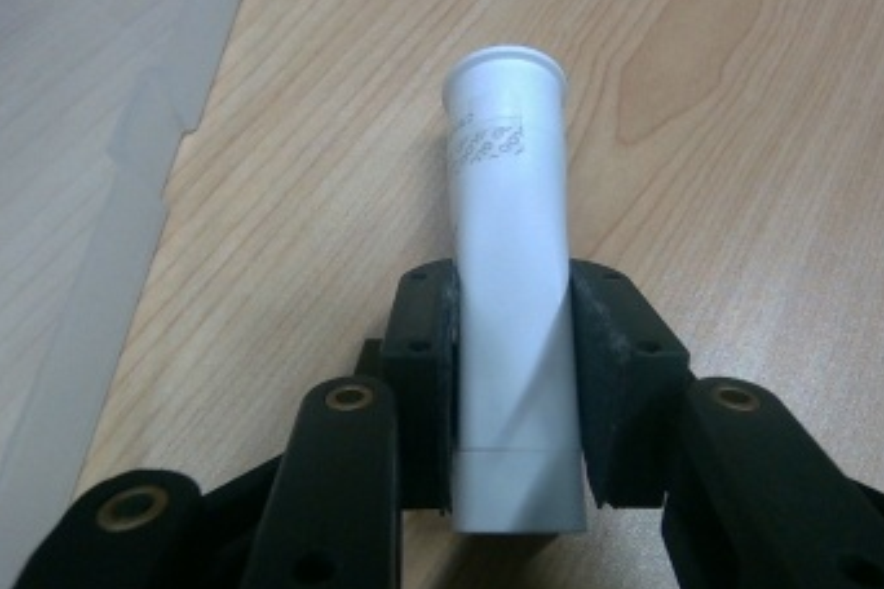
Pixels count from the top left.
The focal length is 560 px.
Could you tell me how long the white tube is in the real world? 3.1 in
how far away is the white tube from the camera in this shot 3.5 in
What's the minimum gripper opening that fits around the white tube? 0.7 in
